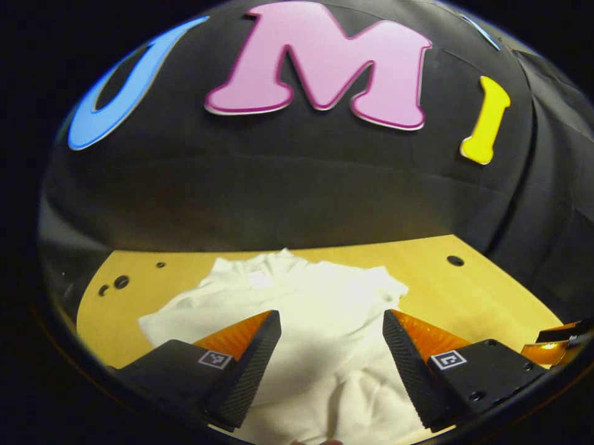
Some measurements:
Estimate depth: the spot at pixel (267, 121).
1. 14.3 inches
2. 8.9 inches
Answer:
2. 8.9 inches
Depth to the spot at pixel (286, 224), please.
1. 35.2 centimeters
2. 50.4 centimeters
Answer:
1. 35.2 centimeters
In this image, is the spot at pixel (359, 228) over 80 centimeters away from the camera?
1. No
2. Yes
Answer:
1. No
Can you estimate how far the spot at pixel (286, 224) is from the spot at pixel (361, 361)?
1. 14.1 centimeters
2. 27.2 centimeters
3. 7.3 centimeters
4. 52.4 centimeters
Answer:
2. 27.2 centimeters
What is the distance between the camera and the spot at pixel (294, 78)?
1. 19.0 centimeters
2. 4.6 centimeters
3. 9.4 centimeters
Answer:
1. 19.0 centimeters
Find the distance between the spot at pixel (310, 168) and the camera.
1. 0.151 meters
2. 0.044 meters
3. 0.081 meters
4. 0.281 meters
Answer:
4. 0.281 meters
